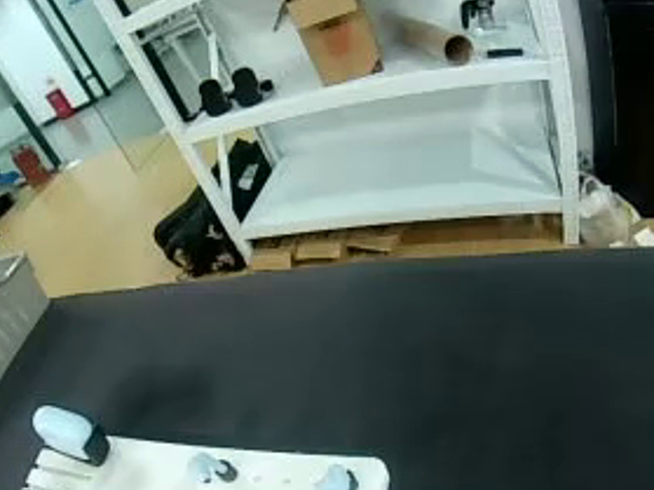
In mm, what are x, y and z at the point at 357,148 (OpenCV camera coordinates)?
(122, -383, 1942)

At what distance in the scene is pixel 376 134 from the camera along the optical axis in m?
1.959

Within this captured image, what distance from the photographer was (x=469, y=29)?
4.441ft

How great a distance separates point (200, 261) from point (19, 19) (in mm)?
3179

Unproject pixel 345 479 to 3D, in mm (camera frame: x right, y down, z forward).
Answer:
(12, 129, 254)

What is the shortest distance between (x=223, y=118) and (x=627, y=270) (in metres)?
1.314

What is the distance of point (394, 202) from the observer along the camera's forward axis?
1.583 m

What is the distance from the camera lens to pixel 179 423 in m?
0.340

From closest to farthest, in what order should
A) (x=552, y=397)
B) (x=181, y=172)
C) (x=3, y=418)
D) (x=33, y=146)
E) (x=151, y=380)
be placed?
(x=552, y=397), (x=151, y=380), (x=3, y=418), (x=181, y=172), (x=33, y=146)

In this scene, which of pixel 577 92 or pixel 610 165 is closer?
pixel 610 165

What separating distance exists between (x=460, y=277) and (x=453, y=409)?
11.8 cm

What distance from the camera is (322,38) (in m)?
1.272

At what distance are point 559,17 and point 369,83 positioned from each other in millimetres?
536

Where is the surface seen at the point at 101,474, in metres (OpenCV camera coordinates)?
(-0.168, 0.166, 0.313)

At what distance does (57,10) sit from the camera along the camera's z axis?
256.5cm

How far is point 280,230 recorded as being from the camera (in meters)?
1.723

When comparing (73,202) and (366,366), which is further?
(73,202)

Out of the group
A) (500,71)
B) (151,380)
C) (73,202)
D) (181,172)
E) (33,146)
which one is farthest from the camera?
(33,146)

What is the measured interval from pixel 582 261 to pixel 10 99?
4722mm

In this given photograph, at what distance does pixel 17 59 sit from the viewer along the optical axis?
138.18 inches

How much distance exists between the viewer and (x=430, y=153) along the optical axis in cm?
174.8

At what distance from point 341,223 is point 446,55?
653 mm

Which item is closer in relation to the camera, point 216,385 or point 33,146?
point 216,385
